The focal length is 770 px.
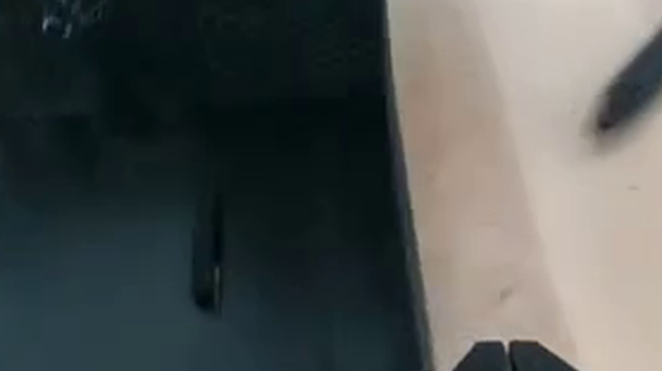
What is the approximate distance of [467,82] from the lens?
0.189 metres

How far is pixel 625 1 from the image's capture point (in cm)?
20.7

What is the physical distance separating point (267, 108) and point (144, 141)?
0.097 feet

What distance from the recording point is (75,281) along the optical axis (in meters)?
0.162

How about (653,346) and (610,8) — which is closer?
(653,346)

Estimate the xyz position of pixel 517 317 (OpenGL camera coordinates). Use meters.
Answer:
(0.036, -0.025, -0.144)

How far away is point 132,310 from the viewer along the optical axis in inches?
6.13

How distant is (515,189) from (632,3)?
0.077 metres

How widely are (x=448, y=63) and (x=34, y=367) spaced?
11.6 centimetres

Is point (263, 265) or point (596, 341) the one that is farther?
point (263, 265)

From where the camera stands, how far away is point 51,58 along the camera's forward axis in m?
0.180

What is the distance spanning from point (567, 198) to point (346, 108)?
0.186ft

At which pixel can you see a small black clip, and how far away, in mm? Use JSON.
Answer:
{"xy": [208, 262], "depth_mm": 162}

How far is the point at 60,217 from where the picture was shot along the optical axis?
173 mm

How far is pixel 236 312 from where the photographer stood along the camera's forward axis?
0.503 ft

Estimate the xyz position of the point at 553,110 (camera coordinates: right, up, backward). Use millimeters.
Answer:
(53, 18, -180)

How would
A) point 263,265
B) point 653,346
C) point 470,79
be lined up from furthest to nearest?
point 470,79 → point 263,265 → point 653,346

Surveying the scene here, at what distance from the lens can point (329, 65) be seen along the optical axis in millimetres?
179
